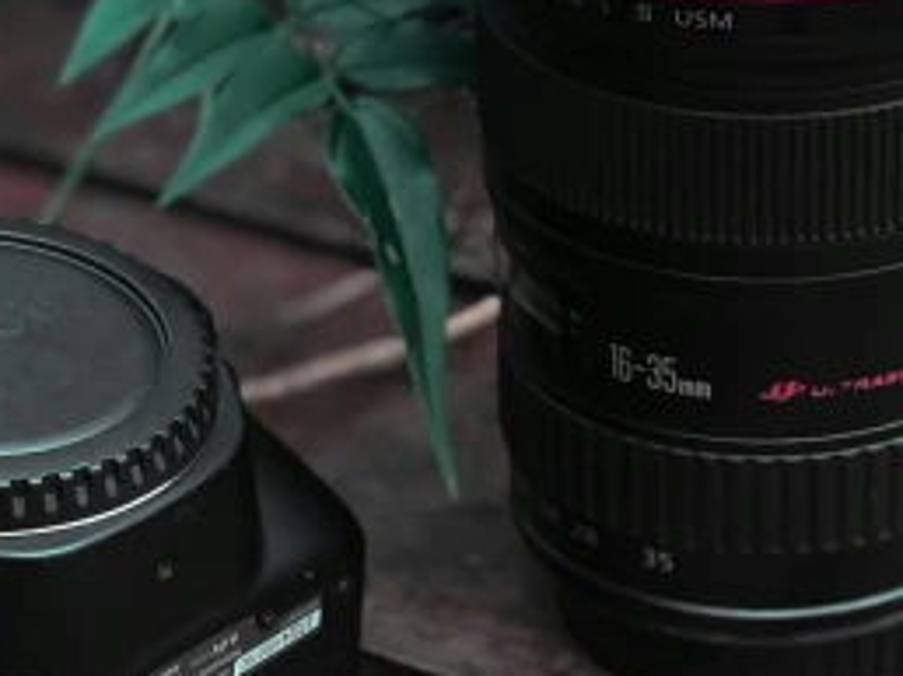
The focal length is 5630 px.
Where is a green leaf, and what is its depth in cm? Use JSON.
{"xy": [400, 239], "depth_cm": 80.6}
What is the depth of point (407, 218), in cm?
80.6
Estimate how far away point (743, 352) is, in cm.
75.7
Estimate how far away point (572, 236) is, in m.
0.76
